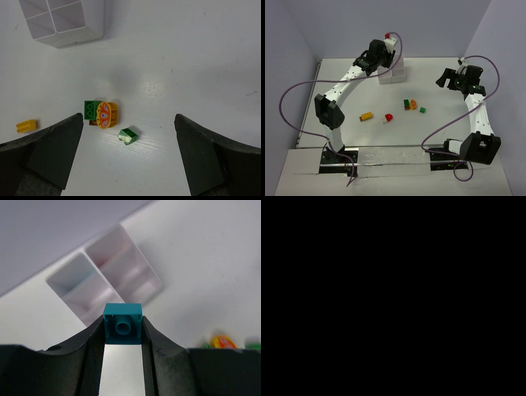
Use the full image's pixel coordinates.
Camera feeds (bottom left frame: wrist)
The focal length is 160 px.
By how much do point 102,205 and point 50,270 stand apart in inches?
9.24

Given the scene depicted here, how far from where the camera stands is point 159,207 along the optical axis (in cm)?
49.1

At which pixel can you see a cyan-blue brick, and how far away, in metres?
[122, 329], 0.129 metres

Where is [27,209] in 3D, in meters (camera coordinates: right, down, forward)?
(-0.188, -0.164, 0.290)

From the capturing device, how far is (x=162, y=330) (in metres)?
0.409

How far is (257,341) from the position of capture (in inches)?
15.01

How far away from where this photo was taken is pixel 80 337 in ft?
0.299

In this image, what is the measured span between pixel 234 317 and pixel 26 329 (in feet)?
1.827

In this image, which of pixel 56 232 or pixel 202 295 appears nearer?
pixel 56 232

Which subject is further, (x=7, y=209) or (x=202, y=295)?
(x=202, y=295)

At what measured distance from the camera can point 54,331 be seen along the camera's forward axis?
435mm

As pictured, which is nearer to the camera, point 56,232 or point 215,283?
point 56,232

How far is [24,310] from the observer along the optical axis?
45.7 cm

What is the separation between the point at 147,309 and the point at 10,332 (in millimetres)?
390

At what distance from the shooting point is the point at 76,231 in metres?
0.393

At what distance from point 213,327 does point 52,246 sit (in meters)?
0.450

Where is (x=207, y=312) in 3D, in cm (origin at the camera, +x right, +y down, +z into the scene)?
(19.9, 3.5, 40.8)

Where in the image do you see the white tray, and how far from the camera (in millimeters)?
[102,275], 325 millimeters

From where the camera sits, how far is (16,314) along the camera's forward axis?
456 mm
